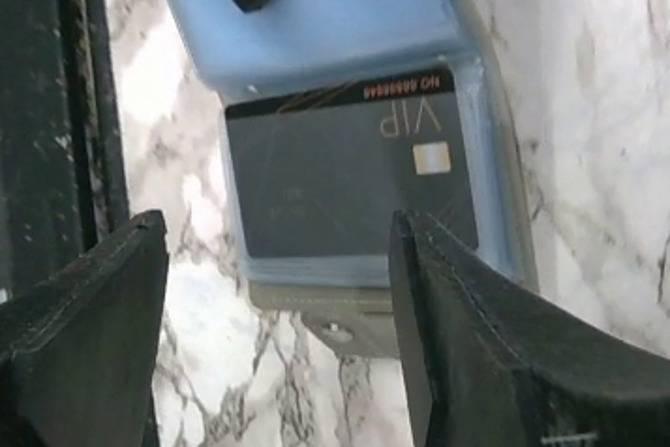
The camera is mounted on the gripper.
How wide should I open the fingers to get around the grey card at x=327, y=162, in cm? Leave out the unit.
5.2
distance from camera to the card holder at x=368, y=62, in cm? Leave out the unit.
22.1
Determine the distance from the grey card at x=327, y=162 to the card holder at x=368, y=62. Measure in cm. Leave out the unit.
3.5
